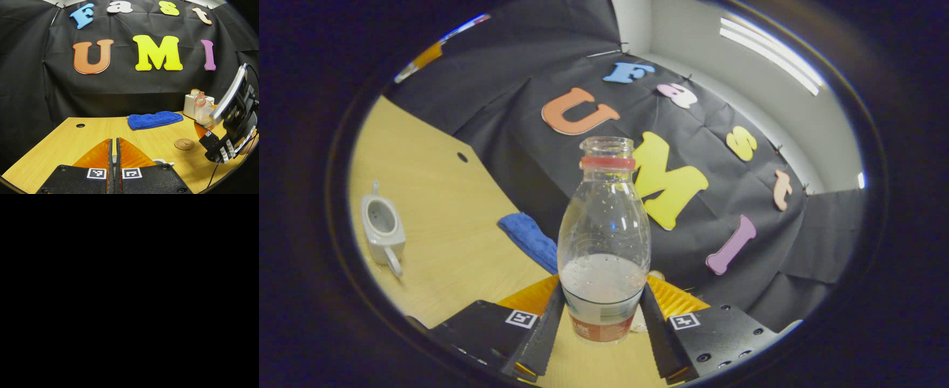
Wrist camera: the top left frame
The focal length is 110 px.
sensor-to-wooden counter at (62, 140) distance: 14.9 inches
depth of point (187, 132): 17.8 inches
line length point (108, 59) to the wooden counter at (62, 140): 24.5 inches
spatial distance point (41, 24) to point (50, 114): 36.8 inches
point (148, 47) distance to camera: 26.5 inches
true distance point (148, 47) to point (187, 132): 25.1 inches
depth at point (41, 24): 19.4 inches
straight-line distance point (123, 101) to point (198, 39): 33.8 inches
